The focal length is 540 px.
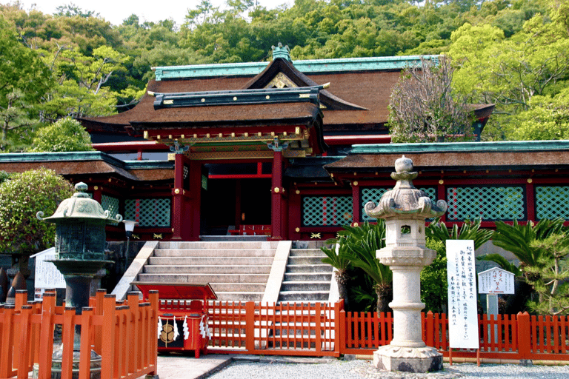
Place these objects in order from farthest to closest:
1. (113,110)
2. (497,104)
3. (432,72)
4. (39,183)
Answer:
(113,110), (497,104), (432,72), (39,183)

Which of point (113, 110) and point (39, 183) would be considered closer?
point (39, 183)

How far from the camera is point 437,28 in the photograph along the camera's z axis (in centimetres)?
5034

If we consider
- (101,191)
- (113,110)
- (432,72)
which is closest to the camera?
(101,191)

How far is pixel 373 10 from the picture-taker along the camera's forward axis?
6100 cm

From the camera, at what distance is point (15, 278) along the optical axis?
12.7m

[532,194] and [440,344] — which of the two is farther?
[532,194]

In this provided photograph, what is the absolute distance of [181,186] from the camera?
16516mm

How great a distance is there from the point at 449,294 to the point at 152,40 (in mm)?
57105

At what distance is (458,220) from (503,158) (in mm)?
2126

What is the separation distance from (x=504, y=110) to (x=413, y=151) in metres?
14.7

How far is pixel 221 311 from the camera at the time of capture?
33.3ft

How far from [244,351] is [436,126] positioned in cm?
1245

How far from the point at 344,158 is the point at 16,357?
11026mm

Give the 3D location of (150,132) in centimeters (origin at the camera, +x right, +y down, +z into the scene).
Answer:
(-401, -170, 1627)

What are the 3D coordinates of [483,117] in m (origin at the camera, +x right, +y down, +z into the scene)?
(7.88, -2.86, 21.48)

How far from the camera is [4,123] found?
78.3 feet

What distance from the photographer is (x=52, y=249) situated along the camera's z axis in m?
11.0

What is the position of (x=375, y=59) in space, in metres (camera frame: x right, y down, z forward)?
(4.69, -6.67, 27.80)

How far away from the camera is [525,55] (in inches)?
976

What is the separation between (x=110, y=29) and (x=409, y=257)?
5033 cm

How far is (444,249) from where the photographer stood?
11453 mm

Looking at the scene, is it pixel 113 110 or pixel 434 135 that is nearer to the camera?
pixel 434 135
